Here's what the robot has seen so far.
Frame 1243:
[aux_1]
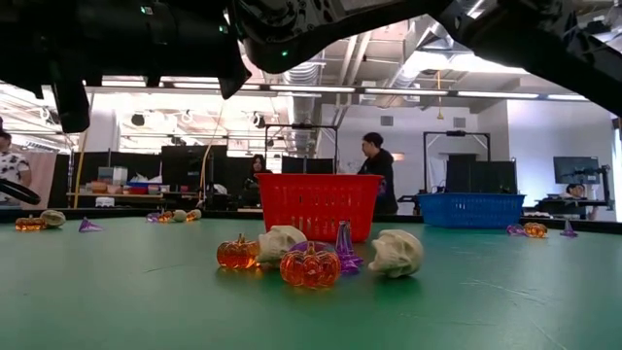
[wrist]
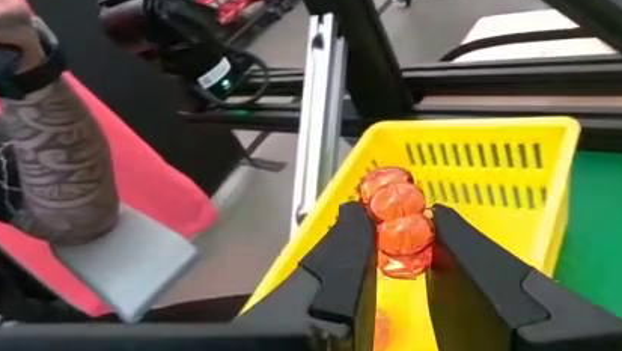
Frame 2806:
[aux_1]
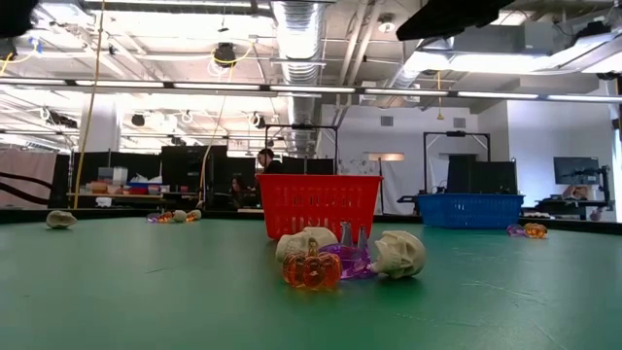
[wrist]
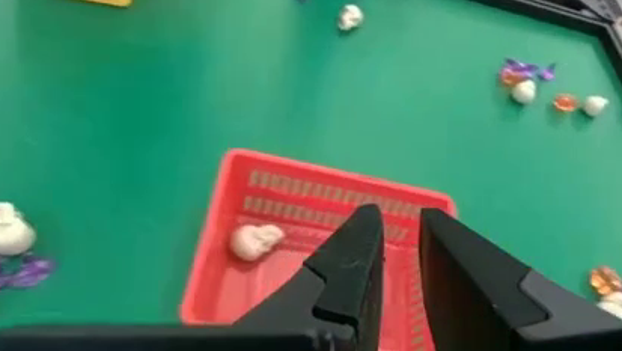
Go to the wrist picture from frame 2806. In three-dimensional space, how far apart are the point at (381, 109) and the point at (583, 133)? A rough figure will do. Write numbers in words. two hundred thirty-six millimetres
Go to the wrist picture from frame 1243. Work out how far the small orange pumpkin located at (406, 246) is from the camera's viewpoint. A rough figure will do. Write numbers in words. ninety-three millimetres
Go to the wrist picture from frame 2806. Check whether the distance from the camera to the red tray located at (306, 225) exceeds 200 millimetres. yes
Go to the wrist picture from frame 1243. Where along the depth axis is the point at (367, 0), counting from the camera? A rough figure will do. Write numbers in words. three hundred nine millimetres
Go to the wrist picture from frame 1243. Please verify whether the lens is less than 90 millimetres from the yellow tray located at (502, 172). no
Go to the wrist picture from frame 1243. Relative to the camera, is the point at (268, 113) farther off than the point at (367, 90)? yes
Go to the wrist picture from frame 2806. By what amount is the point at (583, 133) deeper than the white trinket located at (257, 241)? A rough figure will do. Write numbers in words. one hundred eighty-two millimetres
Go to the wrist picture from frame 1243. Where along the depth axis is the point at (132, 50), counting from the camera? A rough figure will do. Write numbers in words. four hundred ninety-eight millimetres
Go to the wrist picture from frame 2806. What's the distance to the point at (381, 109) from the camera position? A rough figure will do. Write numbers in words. four hundred forty-five millimetres
